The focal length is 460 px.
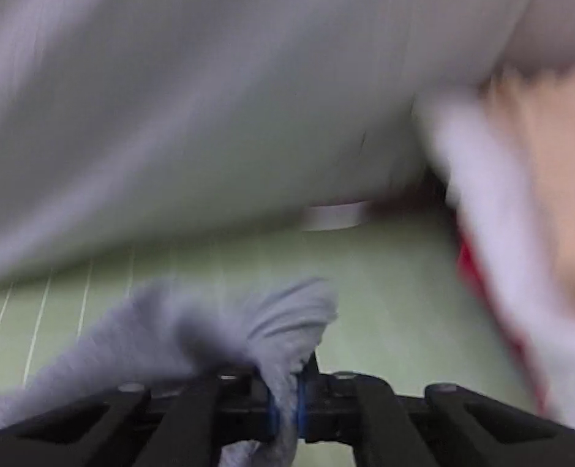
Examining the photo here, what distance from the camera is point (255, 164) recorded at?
34.9cm

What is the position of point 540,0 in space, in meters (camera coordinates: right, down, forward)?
(0.206, -0.192, 0.296)

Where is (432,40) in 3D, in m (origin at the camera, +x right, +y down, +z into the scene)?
(0.108, -0.145, 0.308)

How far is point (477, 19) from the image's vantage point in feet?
0.993

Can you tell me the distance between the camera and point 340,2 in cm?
26.9

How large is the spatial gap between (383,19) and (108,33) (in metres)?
0.182

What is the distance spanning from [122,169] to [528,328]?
0.287 m

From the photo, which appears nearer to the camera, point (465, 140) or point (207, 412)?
point (207, 412)

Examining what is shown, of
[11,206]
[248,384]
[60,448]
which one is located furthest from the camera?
[11,206]

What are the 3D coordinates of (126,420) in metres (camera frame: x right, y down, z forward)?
(-0.029, 0.034, 0.075)

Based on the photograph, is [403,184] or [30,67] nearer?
[30,67]

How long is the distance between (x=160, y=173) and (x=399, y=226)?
231 millimetres

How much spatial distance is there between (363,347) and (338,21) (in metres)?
0.222

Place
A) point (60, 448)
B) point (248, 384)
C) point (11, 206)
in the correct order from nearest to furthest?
point (60, 448), point (248, 384), point (11, 206)

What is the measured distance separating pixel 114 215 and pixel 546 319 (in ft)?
1.012

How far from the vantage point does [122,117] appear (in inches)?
11.36

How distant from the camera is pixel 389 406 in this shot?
0.081m

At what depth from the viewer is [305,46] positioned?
0.938 ft

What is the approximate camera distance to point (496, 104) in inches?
13.01

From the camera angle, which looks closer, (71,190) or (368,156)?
(71,190)

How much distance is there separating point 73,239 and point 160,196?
83mm

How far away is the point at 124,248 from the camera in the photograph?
391 millimetres

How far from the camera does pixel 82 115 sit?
28.1cm
